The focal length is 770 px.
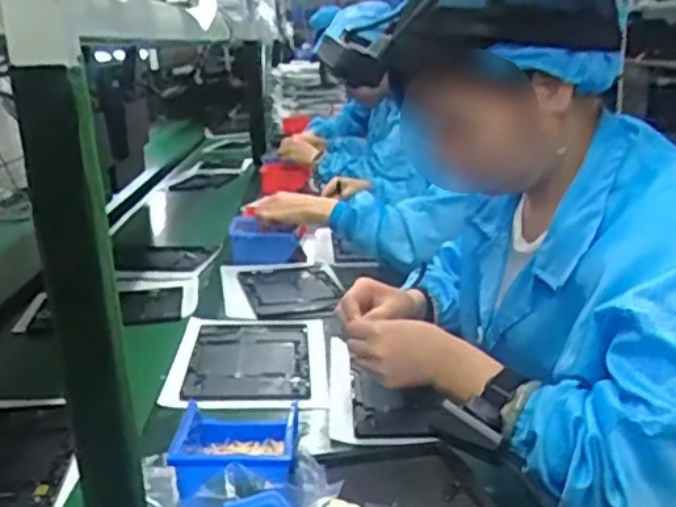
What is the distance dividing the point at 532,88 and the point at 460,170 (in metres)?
0.142

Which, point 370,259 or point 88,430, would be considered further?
point 370,259

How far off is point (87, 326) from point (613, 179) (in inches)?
18.59

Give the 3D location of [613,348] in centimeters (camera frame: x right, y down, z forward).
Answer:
(22.9, 8.0, 65.5)

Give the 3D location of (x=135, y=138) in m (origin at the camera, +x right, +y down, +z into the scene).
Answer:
(-0.506, -0.287, 1.925)

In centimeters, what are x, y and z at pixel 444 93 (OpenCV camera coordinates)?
(9.8, -14.7, 73.2)

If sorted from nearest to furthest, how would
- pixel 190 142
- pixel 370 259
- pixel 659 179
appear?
pixel 659 179 → pixel 370 259 → pixel 190 142

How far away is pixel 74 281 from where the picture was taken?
568mm

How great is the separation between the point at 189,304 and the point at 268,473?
61.8cm

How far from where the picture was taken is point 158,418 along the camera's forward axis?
0.836m

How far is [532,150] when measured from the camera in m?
0.725

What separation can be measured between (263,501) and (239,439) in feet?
0.568

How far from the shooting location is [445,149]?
2.631 feet

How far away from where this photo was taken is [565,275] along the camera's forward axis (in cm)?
73.9

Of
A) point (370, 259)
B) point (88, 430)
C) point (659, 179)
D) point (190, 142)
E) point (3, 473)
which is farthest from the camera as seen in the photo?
point (190, 142)

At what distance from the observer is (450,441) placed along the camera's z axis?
2.304 feet

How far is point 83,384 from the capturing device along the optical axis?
22.99 inches

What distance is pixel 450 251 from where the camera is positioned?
3.372 ft

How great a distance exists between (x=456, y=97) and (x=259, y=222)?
2.314ft

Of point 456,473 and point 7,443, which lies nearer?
point 456,473

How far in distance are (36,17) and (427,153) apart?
0.433 m

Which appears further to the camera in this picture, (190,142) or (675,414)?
(190,142)

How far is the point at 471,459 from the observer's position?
688 mm
